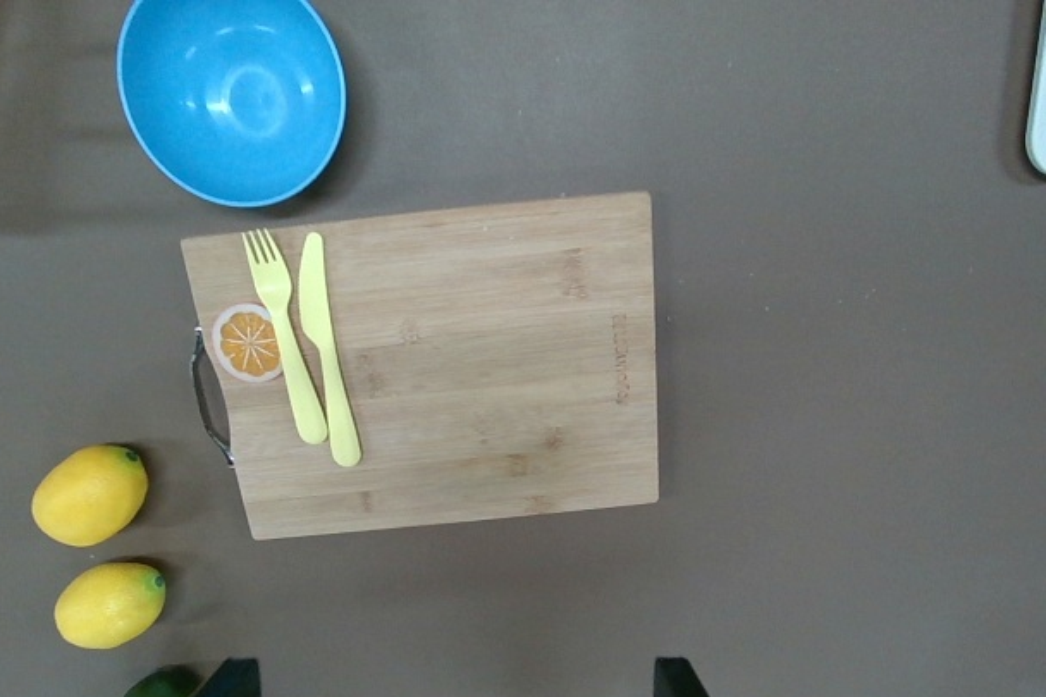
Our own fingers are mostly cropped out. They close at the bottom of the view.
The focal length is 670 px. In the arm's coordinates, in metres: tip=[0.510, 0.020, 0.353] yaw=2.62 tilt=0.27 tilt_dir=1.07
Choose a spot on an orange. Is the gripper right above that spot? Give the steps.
Orange: at (245, 343)
Spot straight below the gripper: (482, 342)
Error right in the image ≈ -0.170 m
Error up in the image ≈ 0.005 m
Image right, in the arm's axes = (cos(yaw), sin(yaw)) = (cos(2.62), sin(2.62)) = (-0.867, 0.498)
Image up, in the arm's axes = (-sin(yaw), cos(yaw)) = (-0.498, -0.867)
Move = error right * image right + error up * image up = -0.170 * (-0.867, 0.498) + 0.005 * (-0.498, -0.867) = (0.145, -0.089) m
Target = tip + move = (0.510, 0.020) + (0.145, -0.089) = (0.655, -0.069) m
Length of the move = sqrt(0.145^2 + (-0.089)^2) = 0.170 m
Lined up (within 0.02 m)? 0.170 >= 0.02, so no
